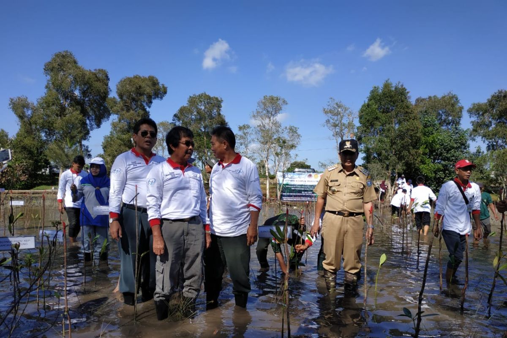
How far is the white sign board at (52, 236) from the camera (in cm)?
485.4
